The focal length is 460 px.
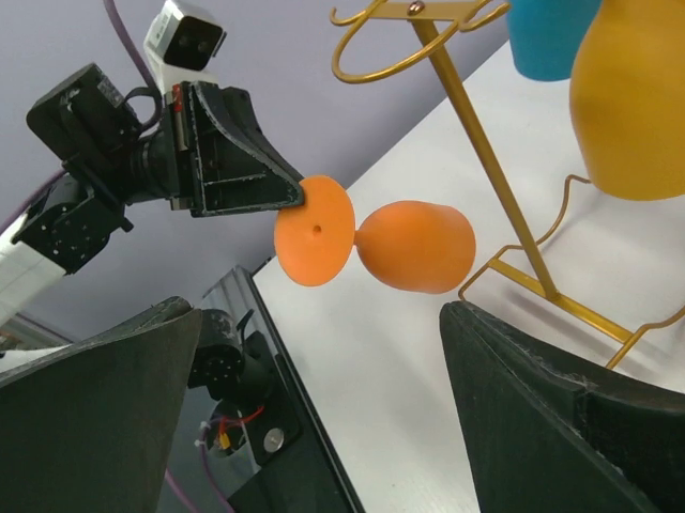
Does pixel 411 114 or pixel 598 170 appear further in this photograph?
pixel 411 114

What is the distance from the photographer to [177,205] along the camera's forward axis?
1.111ft

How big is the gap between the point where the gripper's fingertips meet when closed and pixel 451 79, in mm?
174

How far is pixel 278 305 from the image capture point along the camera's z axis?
2.356ft

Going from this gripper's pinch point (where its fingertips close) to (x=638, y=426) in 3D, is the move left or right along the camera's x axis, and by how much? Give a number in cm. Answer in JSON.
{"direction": "right", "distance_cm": 4.4}

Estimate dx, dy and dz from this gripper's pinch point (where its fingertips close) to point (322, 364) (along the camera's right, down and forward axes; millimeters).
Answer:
(-18, 121, 442)

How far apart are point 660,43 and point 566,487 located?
240mm

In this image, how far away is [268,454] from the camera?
1.785ft

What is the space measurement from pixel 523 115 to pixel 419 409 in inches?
16.99

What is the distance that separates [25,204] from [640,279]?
604mm

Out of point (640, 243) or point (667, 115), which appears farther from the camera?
point (640, 243)

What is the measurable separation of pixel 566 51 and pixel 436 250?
7.18 inches

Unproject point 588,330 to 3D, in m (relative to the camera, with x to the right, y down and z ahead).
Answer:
(0.225, 0.068, 0.430)

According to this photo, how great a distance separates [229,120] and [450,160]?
0.42 m

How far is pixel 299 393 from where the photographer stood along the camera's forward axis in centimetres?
57.9

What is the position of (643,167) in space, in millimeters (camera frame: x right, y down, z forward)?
(169, -50, 263)

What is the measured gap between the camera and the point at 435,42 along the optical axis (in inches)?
8.04

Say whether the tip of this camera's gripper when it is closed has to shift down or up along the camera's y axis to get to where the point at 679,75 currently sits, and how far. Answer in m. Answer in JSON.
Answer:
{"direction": "up", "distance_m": 0.107}

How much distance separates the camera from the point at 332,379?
56.8 centimetres

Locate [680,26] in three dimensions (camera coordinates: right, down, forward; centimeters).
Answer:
(16.4, -11.2, 22.8)

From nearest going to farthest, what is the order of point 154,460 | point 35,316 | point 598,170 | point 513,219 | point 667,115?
point 154,460, point 667,115, point 598,170, point 513,219, point 35,316

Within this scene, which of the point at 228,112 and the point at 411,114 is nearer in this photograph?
the point at 228,112

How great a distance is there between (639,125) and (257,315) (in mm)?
572

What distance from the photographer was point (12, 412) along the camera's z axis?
0.201ft

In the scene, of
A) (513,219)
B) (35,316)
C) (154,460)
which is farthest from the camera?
(35,316)

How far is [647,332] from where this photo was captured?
401 millimetres

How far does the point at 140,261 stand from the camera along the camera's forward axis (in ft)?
2.54
